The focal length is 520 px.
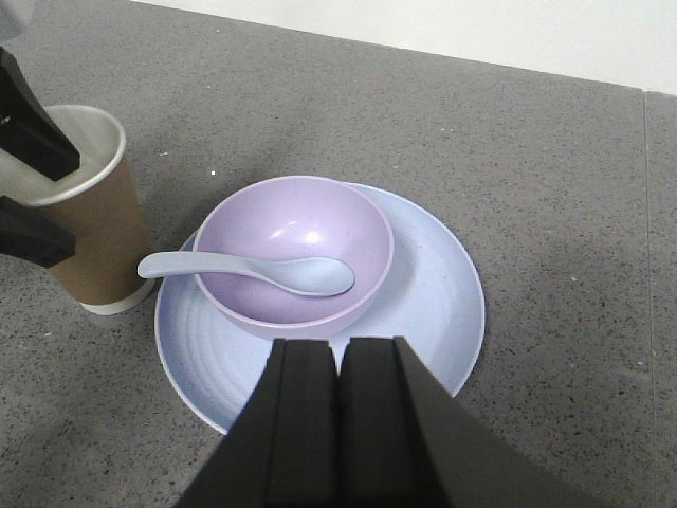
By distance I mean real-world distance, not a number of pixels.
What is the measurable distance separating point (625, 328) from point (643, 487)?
0.356 ft

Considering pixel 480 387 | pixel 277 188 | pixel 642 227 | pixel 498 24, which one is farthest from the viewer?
pixel 498 24

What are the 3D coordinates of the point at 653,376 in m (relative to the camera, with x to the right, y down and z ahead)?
(0.206, 0.093, 0.347)

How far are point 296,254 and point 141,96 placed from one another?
30.0 cm

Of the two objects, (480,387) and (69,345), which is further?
(69,345)

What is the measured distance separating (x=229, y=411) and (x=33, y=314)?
0.177m

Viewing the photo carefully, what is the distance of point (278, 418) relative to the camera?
8.7 cm

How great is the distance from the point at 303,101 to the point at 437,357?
332mm

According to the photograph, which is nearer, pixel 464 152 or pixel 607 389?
pixel 607 389

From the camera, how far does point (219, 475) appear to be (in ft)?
0.237

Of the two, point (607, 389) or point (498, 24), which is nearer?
point (607, 389)

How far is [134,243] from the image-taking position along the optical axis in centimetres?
35.2

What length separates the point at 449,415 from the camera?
0.278 ft

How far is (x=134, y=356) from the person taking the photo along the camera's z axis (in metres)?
0.360

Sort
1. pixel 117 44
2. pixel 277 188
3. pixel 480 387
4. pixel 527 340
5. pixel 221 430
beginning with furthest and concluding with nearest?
pixel 117 44 → pixel 277 188 → pixel 527 340 → pixel 480 387 → pixel 221 430

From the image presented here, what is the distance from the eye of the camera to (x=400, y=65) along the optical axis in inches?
24.16

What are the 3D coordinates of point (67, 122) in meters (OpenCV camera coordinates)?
(-0.170, -0.070, 0.333)

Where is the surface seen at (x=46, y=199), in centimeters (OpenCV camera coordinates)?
(-15.6, -1.9, 28.3)

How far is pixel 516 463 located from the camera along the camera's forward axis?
73mm

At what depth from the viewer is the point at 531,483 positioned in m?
0.068

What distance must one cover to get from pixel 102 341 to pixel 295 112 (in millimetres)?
298

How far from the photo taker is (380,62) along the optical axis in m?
0.618

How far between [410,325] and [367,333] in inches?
1.22
